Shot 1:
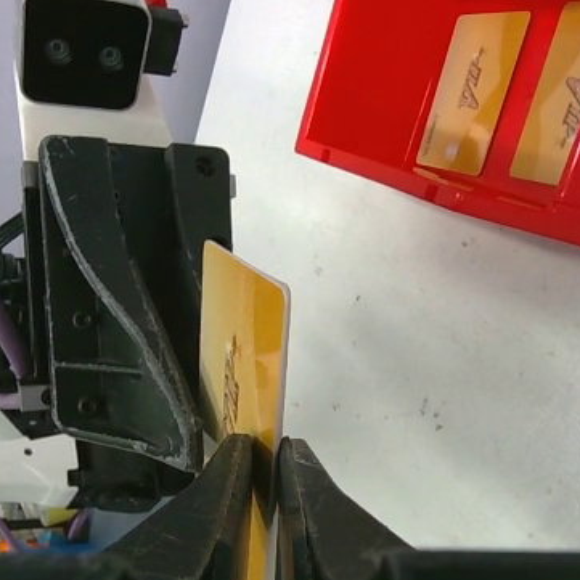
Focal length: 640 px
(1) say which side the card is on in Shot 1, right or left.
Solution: Right.
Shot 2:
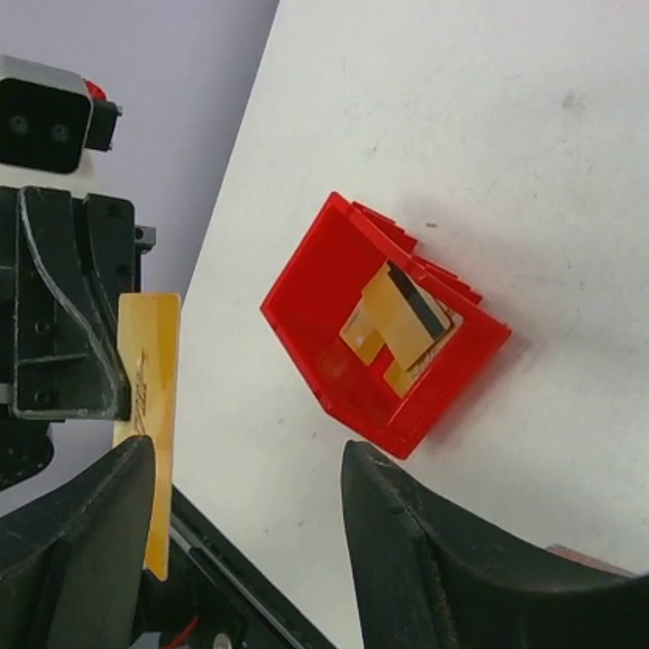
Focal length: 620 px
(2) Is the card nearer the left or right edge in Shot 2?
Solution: Left.
